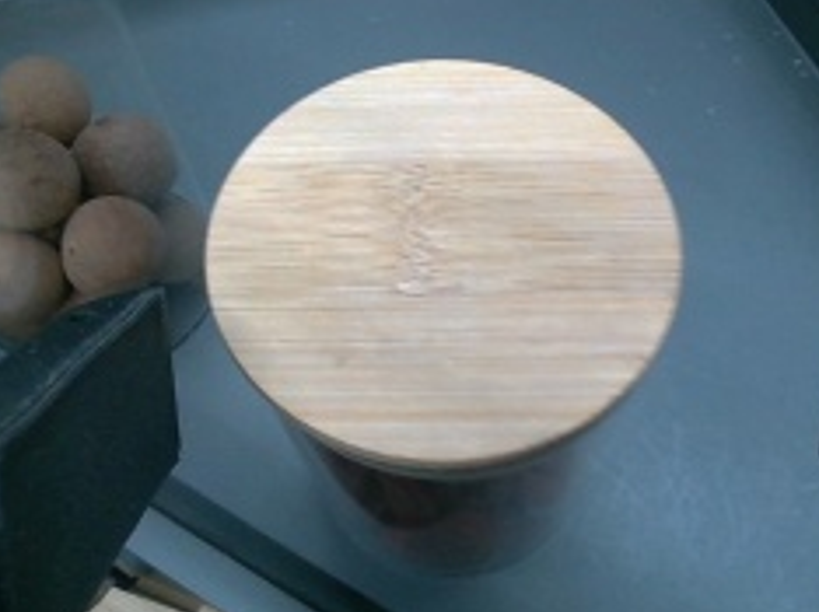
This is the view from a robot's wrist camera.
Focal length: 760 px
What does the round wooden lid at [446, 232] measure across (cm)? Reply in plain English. For the round wooden lid at [446, 232], the width is 6.5 cm.
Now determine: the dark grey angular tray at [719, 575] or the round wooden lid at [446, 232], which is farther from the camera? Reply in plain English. As for the dark grey angular tray at [719, 575] and the round wooden lid at [446, 232], the farther away is the dark grey angular tray.
